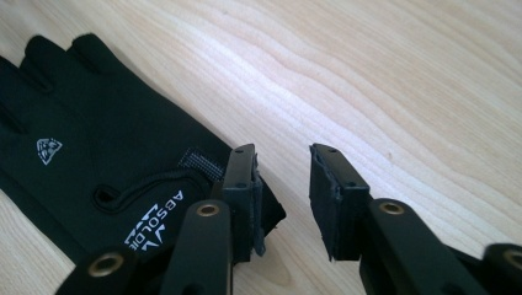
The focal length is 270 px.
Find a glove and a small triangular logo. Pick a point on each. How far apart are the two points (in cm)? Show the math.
Glove: pixel (111, 160), depth ≈ 15.3 cm
Small triangular logo: pixel (48, 144), depth ≈ 15.6 cm
Offset across the image ≈ 4.1 cm
Depth offset = 15.6 - 15.3 = 0.3 cm
Straight-line distance = sqrt(offset across the image^2 + depth offset^2) = sqrt(4.1^2 + 0.3^2) = 4.1 cm
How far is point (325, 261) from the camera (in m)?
0.156
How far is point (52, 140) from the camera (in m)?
0.158
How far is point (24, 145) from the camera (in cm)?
15.7
